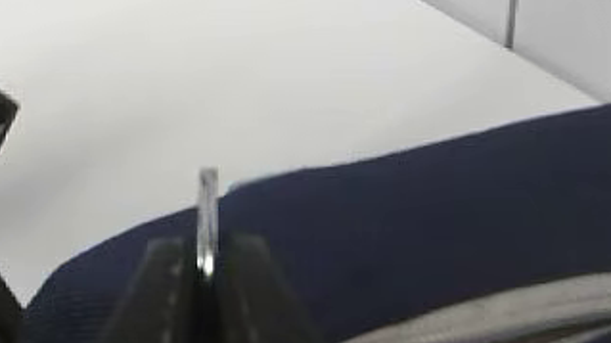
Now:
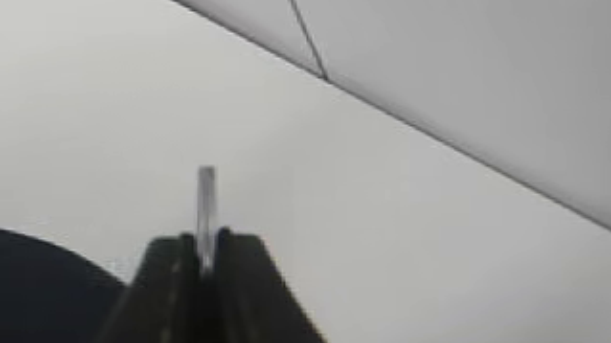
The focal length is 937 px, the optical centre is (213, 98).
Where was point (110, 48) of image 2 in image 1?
out of view
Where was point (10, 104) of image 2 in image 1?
[191, 16]
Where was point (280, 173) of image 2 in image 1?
[476, 115]
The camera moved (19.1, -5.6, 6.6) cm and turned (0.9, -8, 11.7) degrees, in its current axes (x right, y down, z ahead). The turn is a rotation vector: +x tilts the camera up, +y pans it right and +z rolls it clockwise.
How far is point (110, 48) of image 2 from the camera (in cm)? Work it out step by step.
Same point in image 1: out of view, so can't triangulate
Depth by eye ≈ 58.3 cm
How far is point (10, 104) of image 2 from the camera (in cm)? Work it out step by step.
Same point in image 1: (191, 16)
Lens distortion: small
With the camera's turn undone = (191, 16) rotated by (-0.9, 8, -11.7) degrees = (307, 23)
Parallax in x = 307 − 10 = 297 px
Pixels from centre = 307 − 213 = 94 px
Depth = (focal length × move right − pixels from centre × move ahead) ÷ parallax = (937 × 19.1 − 94 × 6.6) ÷ 297 = (17896.7 − 620.4) ÷ 297 = 17276.3 ÷ 297 = 58.2 cm
